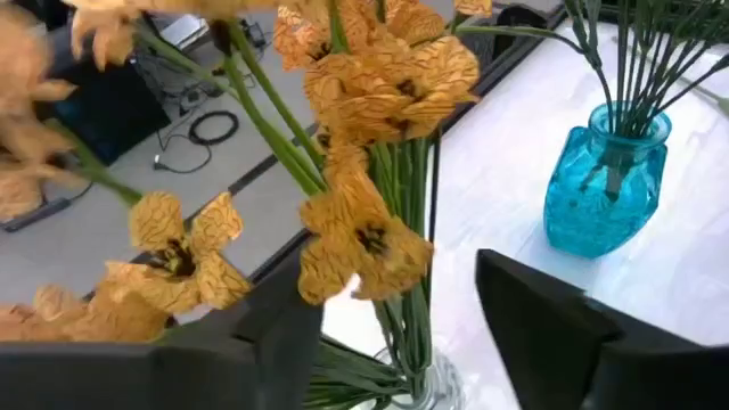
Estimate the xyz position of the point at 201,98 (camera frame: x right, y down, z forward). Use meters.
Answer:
(-1.112, -0.737, 2.454)

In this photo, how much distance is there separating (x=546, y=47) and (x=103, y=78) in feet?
7.11

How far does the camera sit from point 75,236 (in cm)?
172.8

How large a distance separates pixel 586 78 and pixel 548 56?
7.3 cm

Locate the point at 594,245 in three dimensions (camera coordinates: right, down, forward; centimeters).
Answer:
(18.6, 3.0, 30.0)

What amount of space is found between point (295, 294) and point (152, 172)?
7.492ft

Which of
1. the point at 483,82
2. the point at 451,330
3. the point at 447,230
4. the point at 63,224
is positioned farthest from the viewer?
the point at 63,224

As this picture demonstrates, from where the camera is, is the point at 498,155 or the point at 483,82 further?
the point at 483,82

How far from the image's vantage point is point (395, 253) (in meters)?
0.09

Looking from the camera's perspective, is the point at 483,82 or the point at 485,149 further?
the point at 483,82

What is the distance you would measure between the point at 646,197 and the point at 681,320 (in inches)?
4.11

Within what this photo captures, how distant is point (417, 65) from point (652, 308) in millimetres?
307

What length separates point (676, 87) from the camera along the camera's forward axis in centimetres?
44.2

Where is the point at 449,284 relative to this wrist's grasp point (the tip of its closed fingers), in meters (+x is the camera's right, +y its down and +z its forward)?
(0.063, 0.048, 0.219)

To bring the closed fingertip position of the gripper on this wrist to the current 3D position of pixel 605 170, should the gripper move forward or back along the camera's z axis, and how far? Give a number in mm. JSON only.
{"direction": "forward", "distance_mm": 143}

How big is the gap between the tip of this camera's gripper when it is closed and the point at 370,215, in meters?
0.03

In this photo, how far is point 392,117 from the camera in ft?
0.30

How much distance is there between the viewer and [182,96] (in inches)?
98.40

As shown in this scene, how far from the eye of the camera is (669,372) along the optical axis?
45mm

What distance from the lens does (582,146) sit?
266 mm

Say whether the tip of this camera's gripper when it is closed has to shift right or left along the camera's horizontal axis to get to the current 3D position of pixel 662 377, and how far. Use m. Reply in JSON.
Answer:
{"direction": "right", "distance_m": 0.027}

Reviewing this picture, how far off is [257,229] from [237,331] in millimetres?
1670

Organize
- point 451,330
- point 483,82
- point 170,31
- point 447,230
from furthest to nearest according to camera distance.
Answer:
point 170,31
point 483,82
point 447,230
point 451,330

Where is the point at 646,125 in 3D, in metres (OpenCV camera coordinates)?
(0.179, -0.053, 0.234)

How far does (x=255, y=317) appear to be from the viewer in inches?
2.65

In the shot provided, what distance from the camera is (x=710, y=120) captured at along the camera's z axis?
401mm

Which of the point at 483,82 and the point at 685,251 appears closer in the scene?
the point at 685,251
